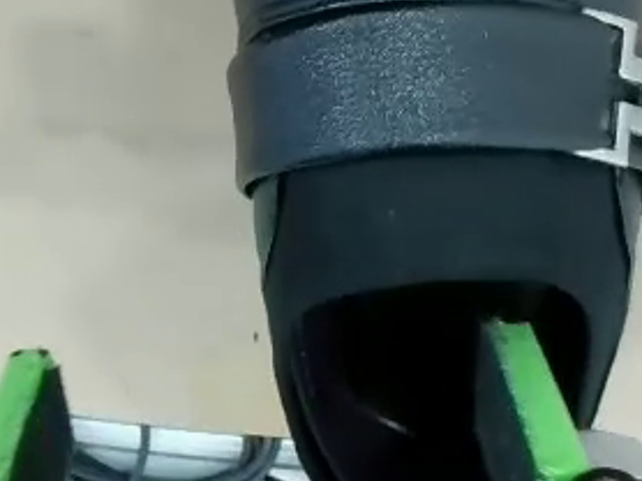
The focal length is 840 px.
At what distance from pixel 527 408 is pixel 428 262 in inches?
1.02

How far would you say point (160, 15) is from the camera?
0.202 metres

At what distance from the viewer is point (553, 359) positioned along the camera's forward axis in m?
0.140

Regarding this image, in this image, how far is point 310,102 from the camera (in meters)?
0.126

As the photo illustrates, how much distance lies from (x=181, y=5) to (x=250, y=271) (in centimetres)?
8.7

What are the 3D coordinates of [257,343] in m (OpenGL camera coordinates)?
(-0.020, -0.034, -0.271)

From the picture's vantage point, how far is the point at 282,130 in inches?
5.08

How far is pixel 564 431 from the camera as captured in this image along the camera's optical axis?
10.8 cm

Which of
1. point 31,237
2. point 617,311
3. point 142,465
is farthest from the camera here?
point 142,465

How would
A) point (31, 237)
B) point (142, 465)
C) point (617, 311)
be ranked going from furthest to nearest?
point (142, 465) > point (31, 237) > point (617, 311)

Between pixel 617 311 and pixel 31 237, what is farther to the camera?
pixel 31 237

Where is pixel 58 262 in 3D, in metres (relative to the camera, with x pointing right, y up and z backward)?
(-0.083, -0.008, -0.255)

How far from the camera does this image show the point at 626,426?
28.7cm

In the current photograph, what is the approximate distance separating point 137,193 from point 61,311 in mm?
60

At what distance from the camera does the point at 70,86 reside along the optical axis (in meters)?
0.215

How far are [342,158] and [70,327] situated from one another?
0.177 meters

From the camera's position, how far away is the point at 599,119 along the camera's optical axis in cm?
12.4

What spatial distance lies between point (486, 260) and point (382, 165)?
0.021 meters

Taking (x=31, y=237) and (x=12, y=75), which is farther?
(x=31, y=237)

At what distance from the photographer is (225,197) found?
0.772 ft

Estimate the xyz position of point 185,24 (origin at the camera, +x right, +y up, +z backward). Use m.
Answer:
(-0.034, 0.054, -0.203)

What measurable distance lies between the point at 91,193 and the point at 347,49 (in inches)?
5.38
